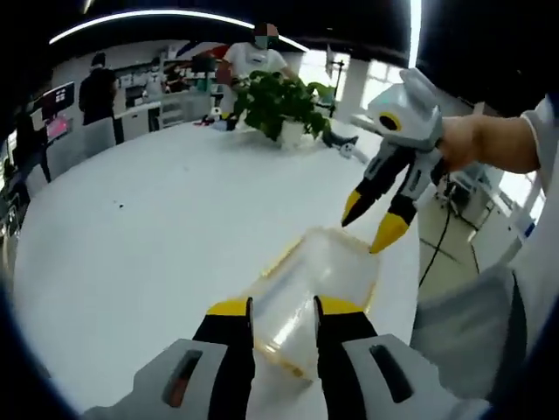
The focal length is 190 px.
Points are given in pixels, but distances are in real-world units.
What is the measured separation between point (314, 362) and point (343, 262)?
0.567 ft

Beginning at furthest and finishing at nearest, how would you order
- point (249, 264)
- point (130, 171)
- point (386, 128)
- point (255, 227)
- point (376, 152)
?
point (376, 152)
point (130, 171)
point (255, 227)
point (249, 264)
point (386, 128)

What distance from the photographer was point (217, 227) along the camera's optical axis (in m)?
0.311

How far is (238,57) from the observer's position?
101.4cm

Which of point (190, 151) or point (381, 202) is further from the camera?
point (190, 151)

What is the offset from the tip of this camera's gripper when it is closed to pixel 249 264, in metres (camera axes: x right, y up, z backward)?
(-0.049, -0.030, -0.139)

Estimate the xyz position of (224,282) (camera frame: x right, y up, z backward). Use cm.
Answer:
(-8.1, -9.9, -23.3)

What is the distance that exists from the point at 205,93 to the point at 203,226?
2.675 m

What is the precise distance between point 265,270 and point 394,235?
0.180m

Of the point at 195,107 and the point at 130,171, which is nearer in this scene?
the point at 130,171

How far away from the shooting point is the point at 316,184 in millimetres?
487

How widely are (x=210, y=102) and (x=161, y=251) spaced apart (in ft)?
8.837

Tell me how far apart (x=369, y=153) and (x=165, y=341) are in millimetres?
1009

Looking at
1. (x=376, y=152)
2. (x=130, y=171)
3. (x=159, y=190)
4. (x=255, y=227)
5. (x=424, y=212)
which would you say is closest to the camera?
(x=255, y=227)

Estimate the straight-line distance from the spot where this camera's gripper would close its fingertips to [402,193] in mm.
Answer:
151

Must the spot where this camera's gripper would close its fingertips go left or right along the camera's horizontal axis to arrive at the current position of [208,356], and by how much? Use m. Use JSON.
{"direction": "left", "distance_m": 0.024}

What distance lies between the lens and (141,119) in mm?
1759

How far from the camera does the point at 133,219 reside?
283mm

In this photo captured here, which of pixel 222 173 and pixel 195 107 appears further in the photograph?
pixel 195 107

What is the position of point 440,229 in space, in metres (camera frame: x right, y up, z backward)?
(2.128, -0.263, -1.836)

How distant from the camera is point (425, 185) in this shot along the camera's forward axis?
0.476 feet

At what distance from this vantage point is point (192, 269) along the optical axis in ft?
0.777

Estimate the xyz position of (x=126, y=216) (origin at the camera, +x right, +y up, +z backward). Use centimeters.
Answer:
(-33.0, -1.3, -28.3)

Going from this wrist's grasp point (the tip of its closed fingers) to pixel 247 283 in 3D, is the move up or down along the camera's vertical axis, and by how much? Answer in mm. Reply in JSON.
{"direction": "down", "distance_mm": 51}

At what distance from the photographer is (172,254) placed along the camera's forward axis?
0.248 meters

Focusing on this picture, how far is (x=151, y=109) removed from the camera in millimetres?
1837

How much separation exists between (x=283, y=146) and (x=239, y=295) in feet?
1.743
